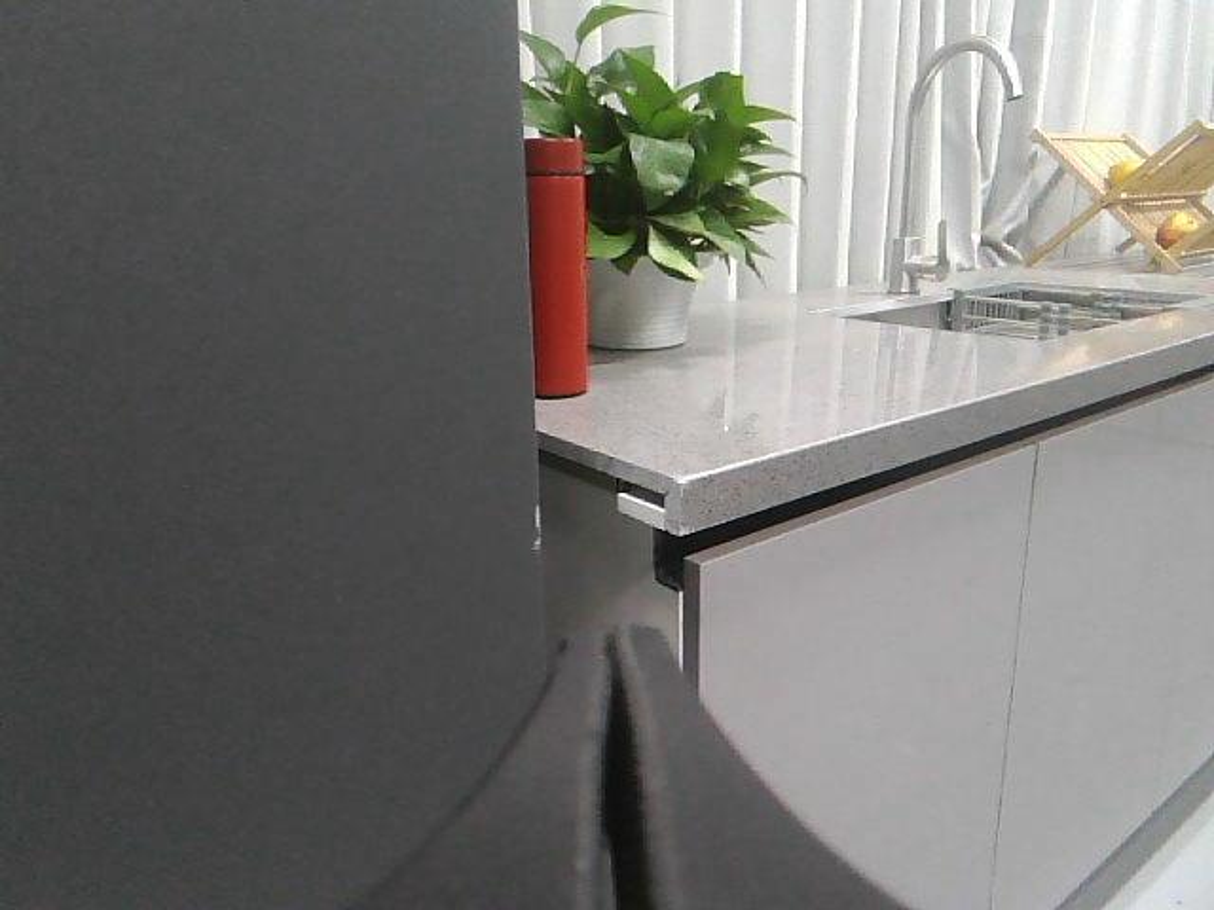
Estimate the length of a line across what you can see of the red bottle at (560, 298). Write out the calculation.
Real span ~ 23.7 cm
Endpoints: (555, 136), (564, 396)
Apparent span = sqrt((564 - 555)**2 + (396 - 136)**2) = 260 px
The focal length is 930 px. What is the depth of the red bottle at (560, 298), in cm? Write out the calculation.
Distance from the camera = focal length * real span / apparent span = 930 * 23.7 / 260 = 84.8 cm
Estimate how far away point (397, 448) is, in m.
0.461
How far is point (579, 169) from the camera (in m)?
0.838
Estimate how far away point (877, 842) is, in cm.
91.0
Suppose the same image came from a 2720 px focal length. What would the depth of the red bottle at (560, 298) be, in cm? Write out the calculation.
Distance from the camera = focal length * real span / apparent span = 2720 * 23.7 / 260 = 247.9 cm
